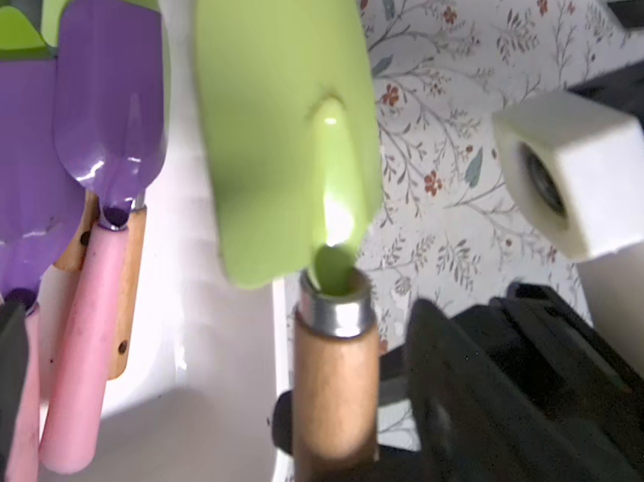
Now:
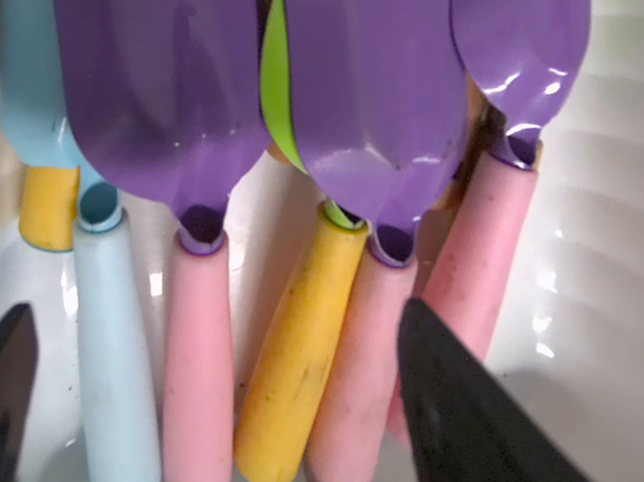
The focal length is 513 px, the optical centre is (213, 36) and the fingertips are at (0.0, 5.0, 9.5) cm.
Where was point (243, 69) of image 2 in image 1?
out of view
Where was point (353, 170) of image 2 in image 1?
out of view
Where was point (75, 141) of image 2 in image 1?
out of view
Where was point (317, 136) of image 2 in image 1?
out of view
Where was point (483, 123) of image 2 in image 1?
[95, 204]
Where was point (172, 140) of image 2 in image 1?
out of view
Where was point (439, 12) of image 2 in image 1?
[44, 129]
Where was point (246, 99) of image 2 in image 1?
out of view
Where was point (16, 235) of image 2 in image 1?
out of view
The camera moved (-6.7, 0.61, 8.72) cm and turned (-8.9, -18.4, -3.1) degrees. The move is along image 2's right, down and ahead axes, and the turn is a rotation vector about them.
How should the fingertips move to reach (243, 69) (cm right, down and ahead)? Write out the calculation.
In image 1: out of view, so can't triangulate
Depth by eye ~ 14.4 cm
Right of the camera = (x - centre x) * depth / focal length = (243 - 213) * 14.4 / 513 = 0.8 cm
Down from the camera = (y - centre y) * depth / focal length = (69 - 36) * 14.4 / 513 = 0.9 cm
Offset = (right, down, depth) - fingertips = (0.8, 0.9, 14.4) - (0.0, 5.0, 9.5) = (0.8, -4.1, 4.9) cm
If I closed now, would that point be between the fingertips? no
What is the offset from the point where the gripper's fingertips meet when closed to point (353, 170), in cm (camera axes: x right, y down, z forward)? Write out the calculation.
In image 1: out of view, so can't triangulate
Depth by eye ~ 14.4 cm
Right of the camera ~ 3.9 cm
Down from the camera ~ 3.5 cm
Offset = (right, down, depth) - fingertips = (3.9, 3.5, 14.4) - (0.0, 5.0, 9.5) = (3.9, -1.5, 4.9) cm
If I closed now, would that point be between the fingertips? no
